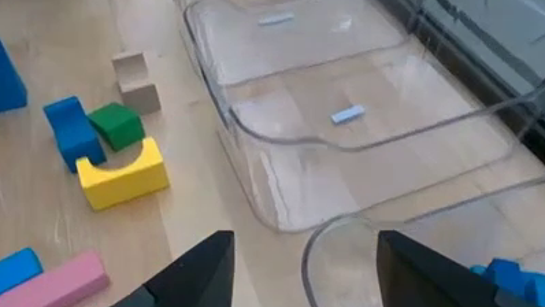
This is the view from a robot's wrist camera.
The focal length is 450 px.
Query: Range to the yellow arch @ [128, 174]? (in millimeters)
Result: 321 mm
Query: What's the distance to the surface at [23, 193] from the camera position? (in millimeters)
Result: 343 mm
Query: Would you say the surface at [207, 133] or the pink bar @ [43, 292] is farther from the camera?
Result: The surface at [207, 133]
Query: How far away from the viewer does the filled bin @ [441, 230] sit? (in millimeters)
Result: 317 mm
Query: depth from camera for the surface at [13, 251]
(in millimeters)
Result: 309 mm
Query: Can you tell if the surface at [347, 104] is more than 200 mm away from the camera? Yes or no?
Result: Yes
Query: What distance separates the surface at [103, 110] from the camera? (in millimeters)
Result: 380 mm
Query: Which is farther out, the surface at [152, 206] or the surface at [467, 113]?
Result: The surface at [467, 113]
